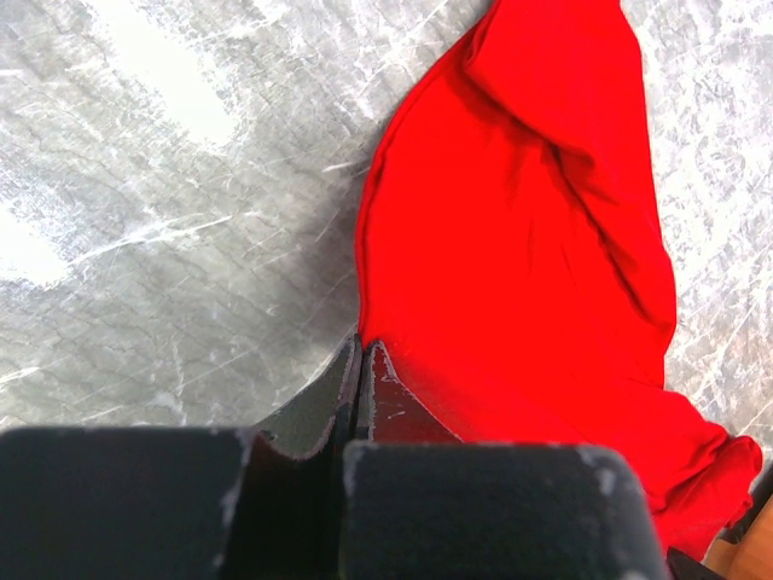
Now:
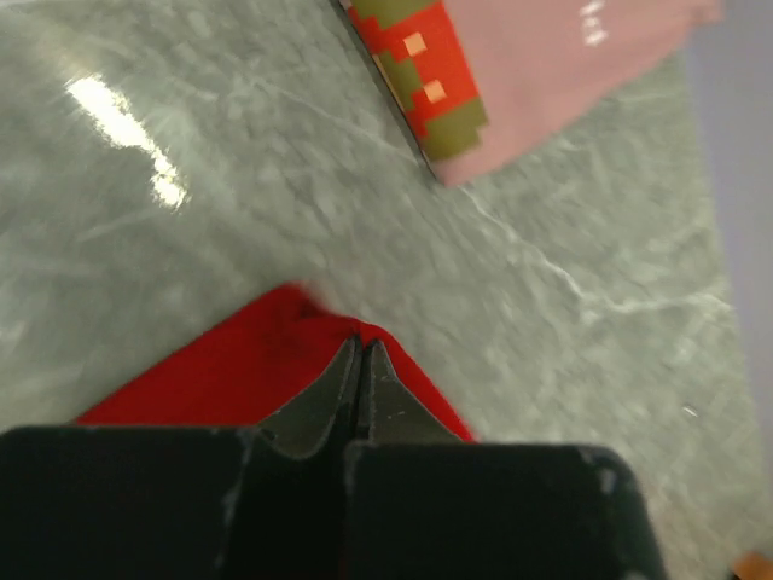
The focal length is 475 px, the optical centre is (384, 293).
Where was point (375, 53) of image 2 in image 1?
out of view
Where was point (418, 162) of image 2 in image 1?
out of view
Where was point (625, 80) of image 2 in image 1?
out of view
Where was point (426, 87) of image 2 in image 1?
out of view
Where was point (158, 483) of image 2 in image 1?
on the gripper
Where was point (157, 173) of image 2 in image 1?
out of view
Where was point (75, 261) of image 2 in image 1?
out of view
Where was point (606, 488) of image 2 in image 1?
on the gripper
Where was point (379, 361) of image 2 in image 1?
on the gripper
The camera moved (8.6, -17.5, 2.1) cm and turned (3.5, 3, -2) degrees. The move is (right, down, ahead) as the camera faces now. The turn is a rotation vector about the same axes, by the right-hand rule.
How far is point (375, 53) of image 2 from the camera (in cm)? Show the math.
Same point in image 1: out of view, so can't triangulate
Depth by eye ≈ 20.3 cm
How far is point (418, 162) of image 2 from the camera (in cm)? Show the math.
Same point in image 1: out of view, so can't triangulate
Depth by eye ≈ 23.8 cm
